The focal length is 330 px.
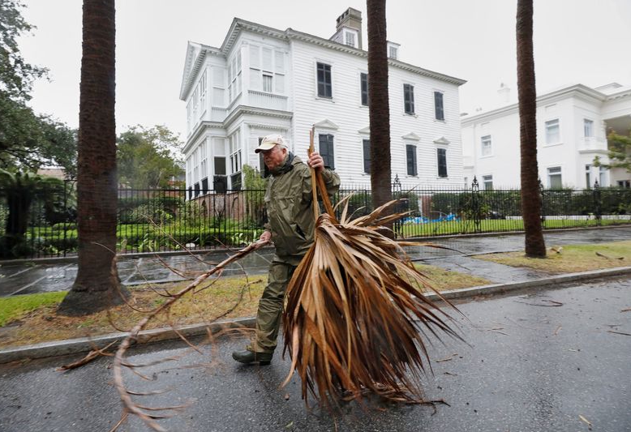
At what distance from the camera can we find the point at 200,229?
10.6 metres

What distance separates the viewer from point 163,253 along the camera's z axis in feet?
33.7

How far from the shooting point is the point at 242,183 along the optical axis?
1559 cm

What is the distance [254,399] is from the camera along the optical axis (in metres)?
2.52

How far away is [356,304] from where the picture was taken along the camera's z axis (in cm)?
204

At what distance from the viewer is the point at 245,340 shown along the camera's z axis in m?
3.86

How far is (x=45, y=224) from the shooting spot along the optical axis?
981 cm

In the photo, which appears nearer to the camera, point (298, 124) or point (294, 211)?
point (294, 211)

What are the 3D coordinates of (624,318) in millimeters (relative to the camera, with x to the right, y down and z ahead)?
(3939, 1301, 4194)

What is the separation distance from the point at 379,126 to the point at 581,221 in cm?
1813

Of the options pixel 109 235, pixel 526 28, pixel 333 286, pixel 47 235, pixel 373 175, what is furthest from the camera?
pixel 47 235

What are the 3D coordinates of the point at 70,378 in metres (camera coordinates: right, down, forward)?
(-2.20, 1.46, 2.96)

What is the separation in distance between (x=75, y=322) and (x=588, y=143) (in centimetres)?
3350

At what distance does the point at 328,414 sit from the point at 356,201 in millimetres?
12308

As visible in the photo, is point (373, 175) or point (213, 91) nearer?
point (373, 175)

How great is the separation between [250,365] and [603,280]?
709 cm

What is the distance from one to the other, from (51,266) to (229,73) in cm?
1494

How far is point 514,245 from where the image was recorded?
1128cm

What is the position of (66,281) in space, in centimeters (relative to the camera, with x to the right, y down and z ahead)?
(-498, 131, 656)

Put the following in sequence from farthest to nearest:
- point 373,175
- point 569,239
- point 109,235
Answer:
point 569,239 > point 373,175 > point 109,235

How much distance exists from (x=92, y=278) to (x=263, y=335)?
305 centimetres

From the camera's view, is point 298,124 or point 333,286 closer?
point 333,286

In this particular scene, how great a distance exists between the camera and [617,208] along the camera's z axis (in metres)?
20.0
